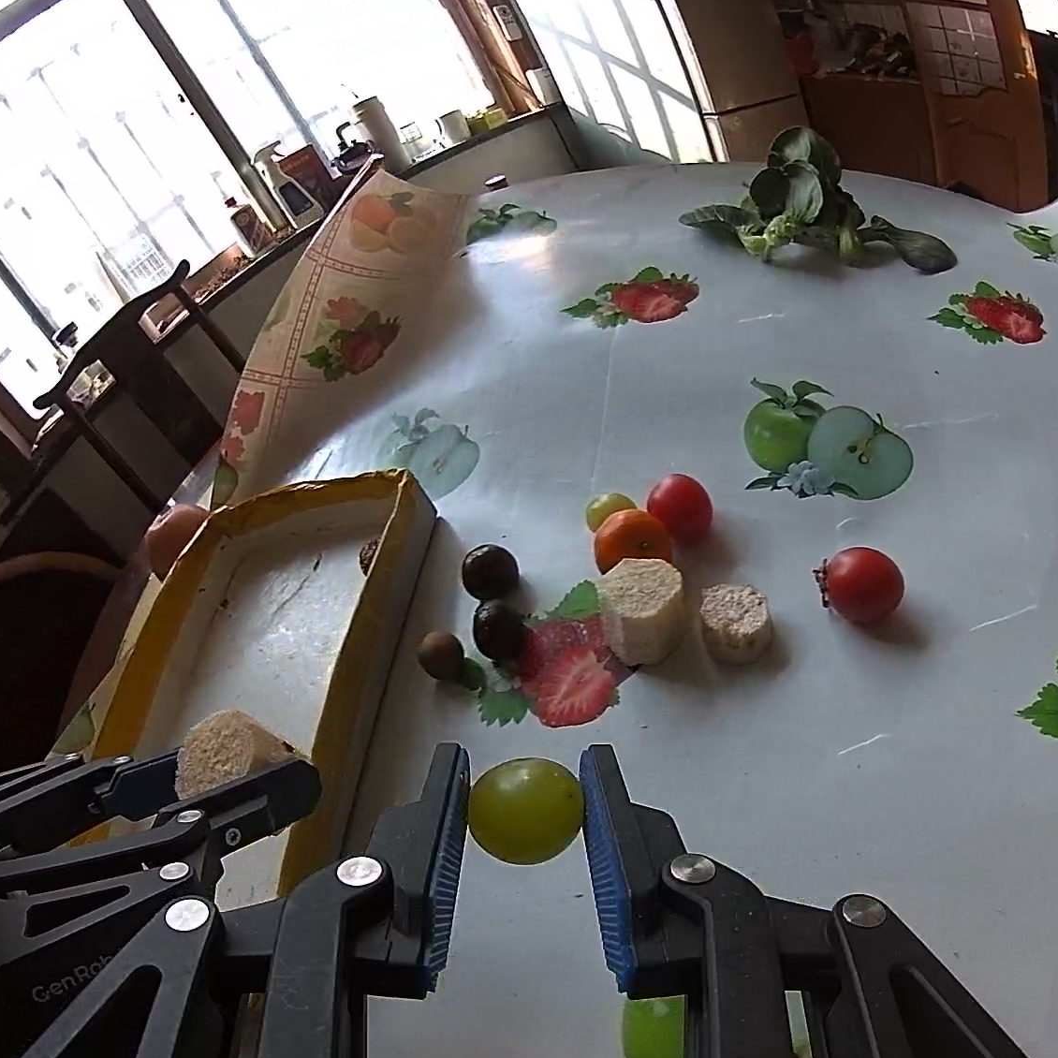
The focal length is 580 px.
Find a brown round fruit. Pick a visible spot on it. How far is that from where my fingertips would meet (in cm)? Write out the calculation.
Where the fingertips would meet: pixel (523, 772), depth ≈ 12.9 cm
Brown round fruit: pixel (492, 574), depth ≈ 28.0 cm
Ahead = object depth - fingertip depth = 28.0 - 12.9 = 15.1 cm
Right of the fingertips ≈ -1.4 cm
Down from the fingertips ≈ -5.6 cm
Straight-line distance = √(ahead² + right² + down²) = √(15.1² + (-1.4)² + (-5.6)²) = 16.2 cm
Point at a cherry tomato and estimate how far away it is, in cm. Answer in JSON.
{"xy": [860, 582], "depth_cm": 19.4}
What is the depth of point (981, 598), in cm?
18.4
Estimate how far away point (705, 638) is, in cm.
22.6
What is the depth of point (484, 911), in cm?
19.9
